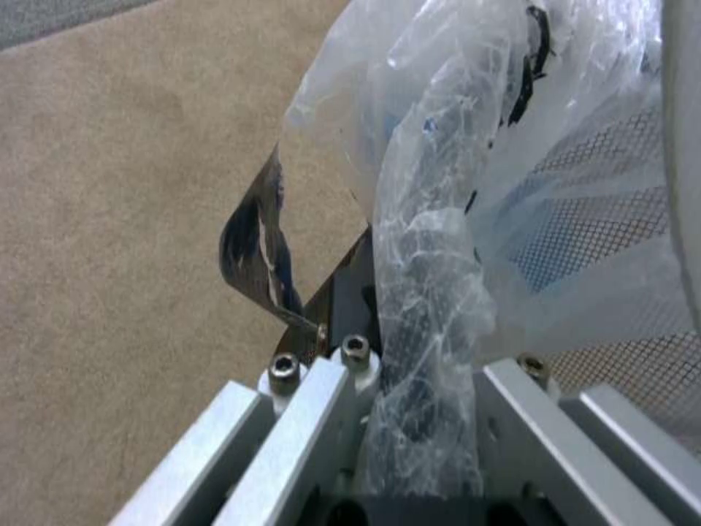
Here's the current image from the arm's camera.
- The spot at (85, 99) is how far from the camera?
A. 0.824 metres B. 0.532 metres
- B. 0.532 metres
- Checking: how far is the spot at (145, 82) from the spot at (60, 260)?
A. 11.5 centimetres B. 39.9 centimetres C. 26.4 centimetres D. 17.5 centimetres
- C. 26.4 centimetres
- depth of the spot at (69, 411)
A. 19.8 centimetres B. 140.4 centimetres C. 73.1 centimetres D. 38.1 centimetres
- D. 38.1 centimetres
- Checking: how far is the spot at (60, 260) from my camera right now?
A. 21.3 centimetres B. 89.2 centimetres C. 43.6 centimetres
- C. 43.6 centimetres
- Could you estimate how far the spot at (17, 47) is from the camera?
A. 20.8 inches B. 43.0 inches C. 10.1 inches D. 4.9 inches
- A. 20.8 inches
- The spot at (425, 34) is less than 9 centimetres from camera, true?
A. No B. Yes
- A. No
